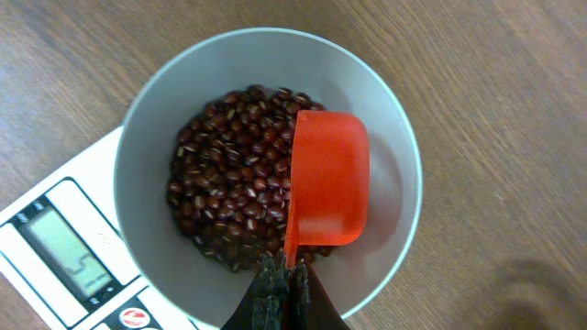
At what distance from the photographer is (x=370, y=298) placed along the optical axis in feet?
0.385

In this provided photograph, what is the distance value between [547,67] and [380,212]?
0.221 m

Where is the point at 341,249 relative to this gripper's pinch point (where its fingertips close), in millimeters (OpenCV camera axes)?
(26, 9, 56)

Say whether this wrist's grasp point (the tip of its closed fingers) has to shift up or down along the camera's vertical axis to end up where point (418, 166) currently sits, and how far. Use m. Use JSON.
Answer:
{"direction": "up", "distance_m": 0.034}

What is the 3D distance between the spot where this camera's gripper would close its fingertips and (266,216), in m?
0.054

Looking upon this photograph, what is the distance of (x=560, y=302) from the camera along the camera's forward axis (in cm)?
23.0

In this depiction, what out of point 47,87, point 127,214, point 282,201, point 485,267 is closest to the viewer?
point 127,214

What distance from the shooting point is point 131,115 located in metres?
0.107

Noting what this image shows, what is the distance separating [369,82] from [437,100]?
4.97 inches

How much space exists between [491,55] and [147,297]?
297 millimetres

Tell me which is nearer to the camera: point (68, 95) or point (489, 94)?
point (68, 95)

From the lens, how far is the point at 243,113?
5.86 inches

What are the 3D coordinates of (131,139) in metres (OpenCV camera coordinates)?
(-0.060, -0.009, 0.111)

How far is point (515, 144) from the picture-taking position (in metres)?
0.233

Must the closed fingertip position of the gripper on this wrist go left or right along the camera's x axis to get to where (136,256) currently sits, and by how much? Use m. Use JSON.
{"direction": "left", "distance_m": 0.054}

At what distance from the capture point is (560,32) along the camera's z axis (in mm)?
248

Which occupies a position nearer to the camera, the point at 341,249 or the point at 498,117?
the point at 341,249

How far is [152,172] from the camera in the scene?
12.9 cm

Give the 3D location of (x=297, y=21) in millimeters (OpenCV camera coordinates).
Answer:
(5, -101, 210)

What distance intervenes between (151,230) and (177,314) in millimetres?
74

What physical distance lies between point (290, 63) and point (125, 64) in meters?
0.118

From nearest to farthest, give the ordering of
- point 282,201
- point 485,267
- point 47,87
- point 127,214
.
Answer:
point 127,214 → point 282,201 → point 47,87 → point 485,267

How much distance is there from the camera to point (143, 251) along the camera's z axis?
109 mm

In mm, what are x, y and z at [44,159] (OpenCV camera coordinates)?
(-149, -3, 178)

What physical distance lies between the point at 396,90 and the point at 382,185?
104 millimetres

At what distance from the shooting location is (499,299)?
22.2cm

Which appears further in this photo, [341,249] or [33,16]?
[33,16]
